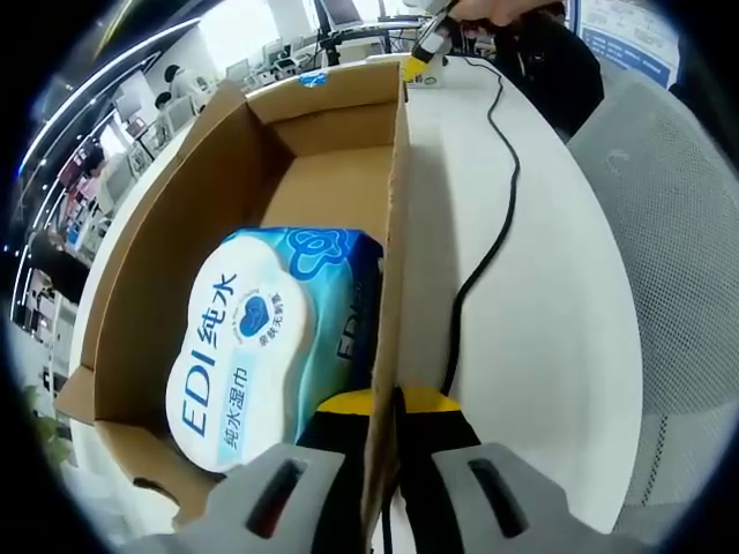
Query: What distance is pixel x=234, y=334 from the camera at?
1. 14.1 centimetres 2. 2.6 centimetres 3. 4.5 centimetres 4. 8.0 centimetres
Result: 4
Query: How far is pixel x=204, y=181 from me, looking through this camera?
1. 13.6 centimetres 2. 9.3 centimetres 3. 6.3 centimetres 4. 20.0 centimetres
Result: 1
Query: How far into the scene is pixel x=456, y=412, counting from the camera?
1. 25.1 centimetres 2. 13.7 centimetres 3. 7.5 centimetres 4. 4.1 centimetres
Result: 3
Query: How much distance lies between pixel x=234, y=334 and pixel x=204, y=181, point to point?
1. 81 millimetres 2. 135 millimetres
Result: 2
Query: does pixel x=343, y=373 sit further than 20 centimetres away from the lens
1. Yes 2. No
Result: 2
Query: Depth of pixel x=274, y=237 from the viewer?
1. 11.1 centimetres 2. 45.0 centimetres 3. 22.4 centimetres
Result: 1
